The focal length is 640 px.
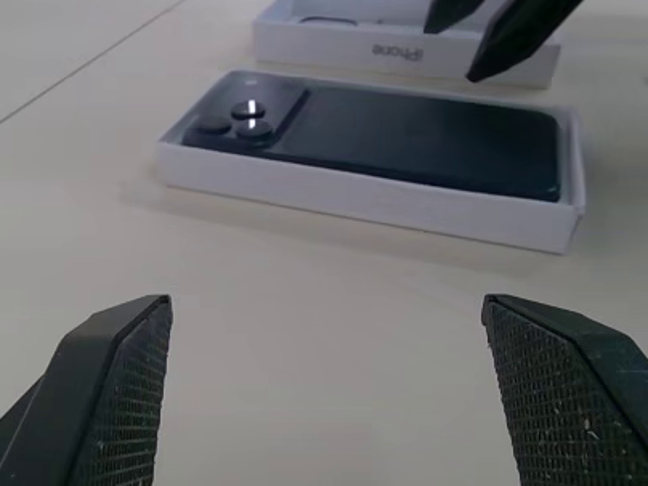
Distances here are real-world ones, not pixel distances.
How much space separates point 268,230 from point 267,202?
1.6 centimetres

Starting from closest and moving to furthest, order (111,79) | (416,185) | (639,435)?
(639,435), (416,185), (111,79)

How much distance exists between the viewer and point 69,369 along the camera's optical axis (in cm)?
6.9

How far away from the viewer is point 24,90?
1.201 ft

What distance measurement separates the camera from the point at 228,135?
0.28m

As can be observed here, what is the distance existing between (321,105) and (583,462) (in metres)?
0.25

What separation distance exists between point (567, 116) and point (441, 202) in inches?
3.89

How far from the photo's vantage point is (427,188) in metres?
0.25

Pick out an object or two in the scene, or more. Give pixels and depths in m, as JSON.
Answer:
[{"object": "white box", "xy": [374, 198], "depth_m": 0.256}, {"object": "lid", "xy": [368, 40], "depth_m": 0.387}]

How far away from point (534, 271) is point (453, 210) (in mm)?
39

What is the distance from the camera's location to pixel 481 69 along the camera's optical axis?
33.1 cm

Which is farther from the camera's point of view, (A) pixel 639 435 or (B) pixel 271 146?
(B) pixel 271 146

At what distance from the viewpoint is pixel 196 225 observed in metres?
0.26

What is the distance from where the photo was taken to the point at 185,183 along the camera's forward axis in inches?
11.01

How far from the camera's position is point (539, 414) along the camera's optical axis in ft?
0.28

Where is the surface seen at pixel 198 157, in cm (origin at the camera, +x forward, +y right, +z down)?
(26.8, -5.4, -3.6)

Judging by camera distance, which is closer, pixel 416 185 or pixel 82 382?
pixel 82 382

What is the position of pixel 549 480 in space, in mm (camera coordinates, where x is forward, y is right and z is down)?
(82, 29, 30)
